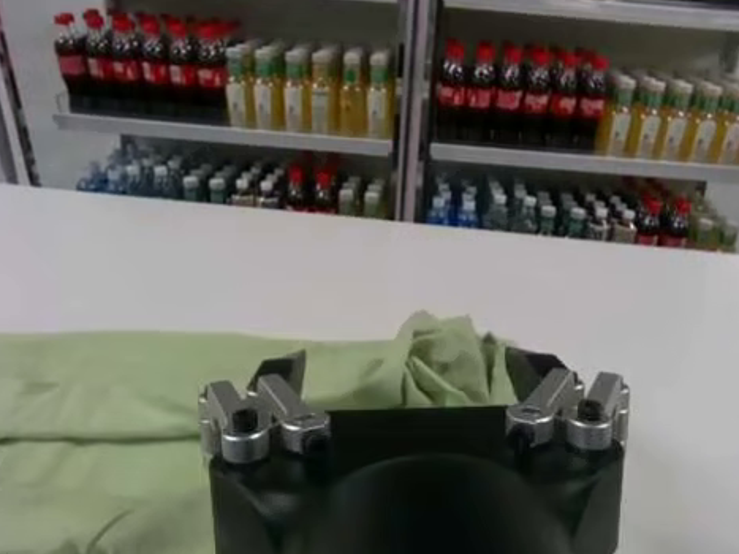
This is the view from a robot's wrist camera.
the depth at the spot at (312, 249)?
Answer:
Around 52.6cm
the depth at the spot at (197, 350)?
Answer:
Around 37.2cm
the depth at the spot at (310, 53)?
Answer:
Around 138.9cm
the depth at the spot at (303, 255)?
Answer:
Around 51.2cm
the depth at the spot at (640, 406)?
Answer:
Around 32.6cm
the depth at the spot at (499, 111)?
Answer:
Around 131.3cm
